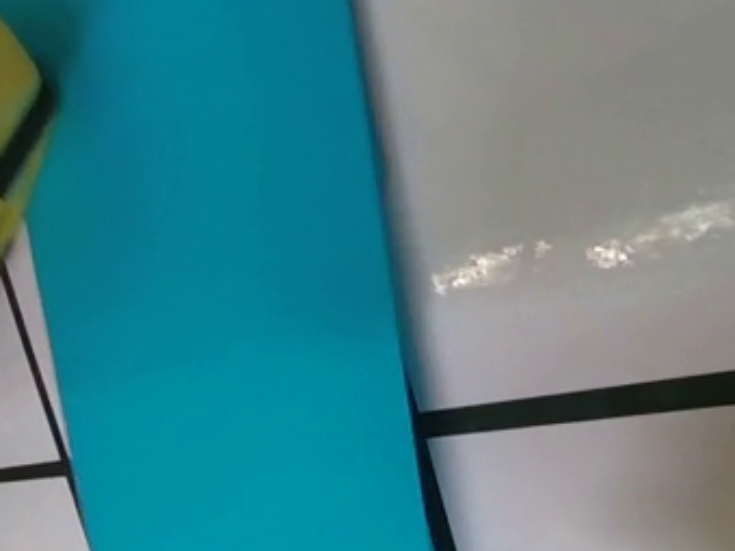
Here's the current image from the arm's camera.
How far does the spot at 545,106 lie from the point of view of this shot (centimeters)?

approx. 10.6 cm

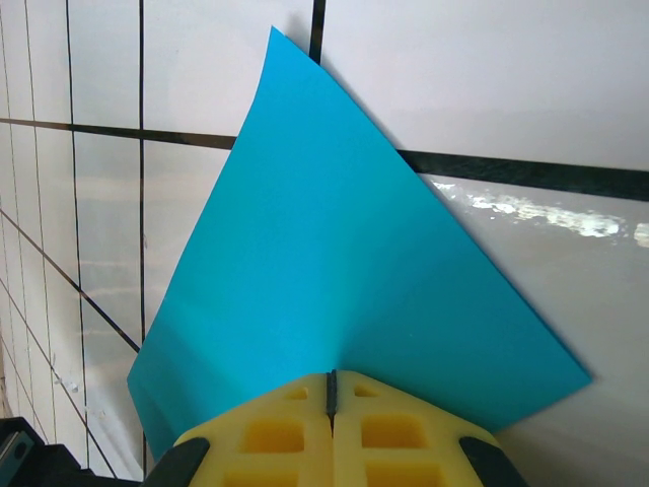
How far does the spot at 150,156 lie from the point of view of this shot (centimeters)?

approx. 15.9 cm

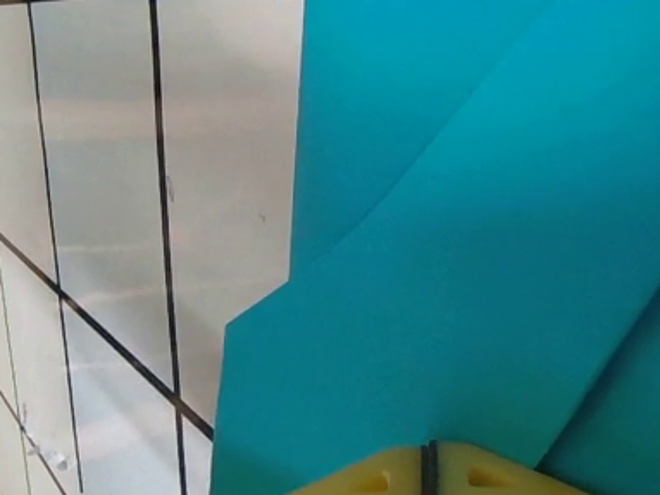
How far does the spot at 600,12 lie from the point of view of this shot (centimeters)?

approx. 6.1 cm

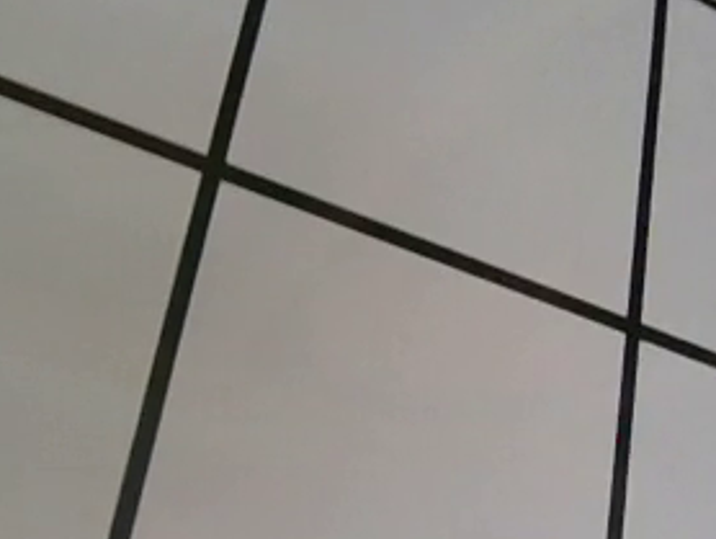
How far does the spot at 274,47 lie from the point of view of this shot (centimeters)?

approx. 21.3 cm

